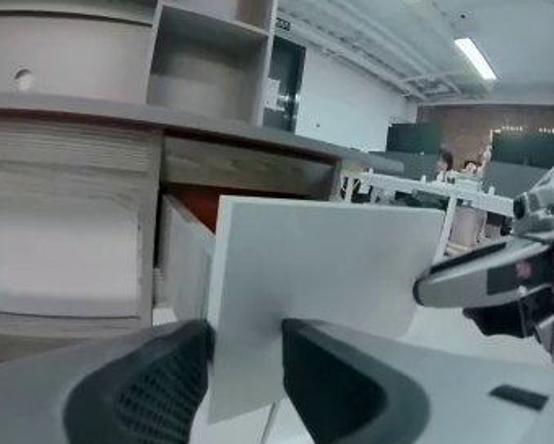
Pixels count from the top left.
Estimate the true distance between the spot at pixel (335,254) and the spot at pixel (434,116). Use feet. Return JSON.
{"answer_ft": 19.8}

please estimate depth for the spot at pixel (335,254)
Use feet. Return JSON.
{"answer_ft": 0.4}

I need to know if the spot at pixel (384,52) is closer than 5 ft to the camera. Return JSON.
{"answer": false}

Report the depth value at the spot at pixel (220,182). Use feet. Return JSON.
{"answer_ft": 0.8}

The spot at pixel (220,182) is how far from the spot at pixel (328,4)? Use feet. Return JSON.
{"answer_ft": 10.8}

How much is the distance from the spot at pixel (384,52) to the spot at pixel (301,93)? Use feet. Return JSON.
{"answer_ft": 5.1}

